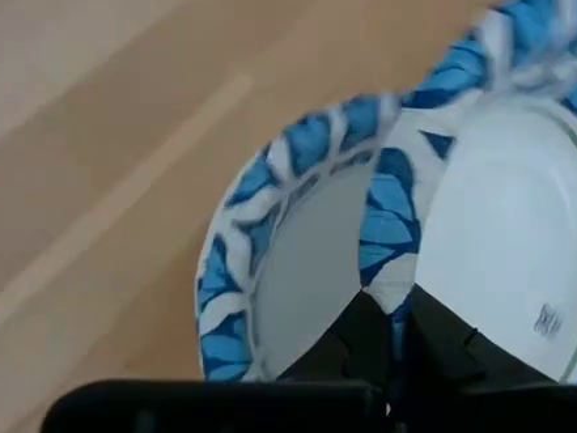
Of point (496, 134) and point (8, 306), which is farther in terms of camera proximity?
point (8, 306)

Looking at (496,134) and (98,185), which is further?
(98,185)

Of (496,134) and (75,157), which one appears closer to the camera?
(496,134)

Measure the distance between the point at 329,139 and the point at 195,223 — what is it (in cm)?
10.3

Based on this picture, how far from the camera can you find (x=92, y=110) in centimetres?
22.9

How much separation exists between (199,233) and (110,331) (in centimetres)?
6.3

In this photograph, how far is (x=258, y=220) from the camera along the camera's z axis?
15.2 cm

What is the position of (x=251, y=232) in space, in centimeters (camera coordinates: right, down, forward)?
(-1.2, 0.6, 15.1)

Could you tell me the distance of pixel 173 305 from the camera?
22.6 centimetres

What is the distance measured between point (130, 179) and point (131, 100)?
0.043 m

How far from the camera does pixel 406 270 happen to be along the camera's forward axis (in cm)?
8.9

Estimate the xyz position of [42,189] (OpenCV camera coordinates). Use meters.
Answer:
(-0.116, -0.013, 0.216)

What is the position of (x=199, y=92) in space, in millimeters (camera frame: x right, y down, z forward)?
(-49, -70, 248)

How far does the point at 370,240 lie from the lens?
0.297 feet

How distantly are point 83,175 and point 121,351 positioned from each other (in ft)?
0.288

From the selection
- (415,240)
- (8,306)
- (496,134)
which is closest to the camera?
(415,240)

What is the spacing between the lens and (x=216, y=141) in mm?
246

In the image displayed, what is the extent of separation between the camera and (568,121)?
15.4 cm

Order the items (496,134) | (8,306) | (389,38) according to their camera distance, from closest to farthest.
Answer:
1. (496,134)
2. (8,306)
3. (389,38)

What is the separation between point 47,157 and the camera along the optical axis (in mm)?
219

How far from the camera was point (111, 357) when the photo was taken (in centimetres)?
21.4

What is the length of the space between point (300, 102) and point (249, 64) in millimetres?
37

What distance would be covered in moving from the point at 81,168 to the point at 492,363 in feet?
0.707
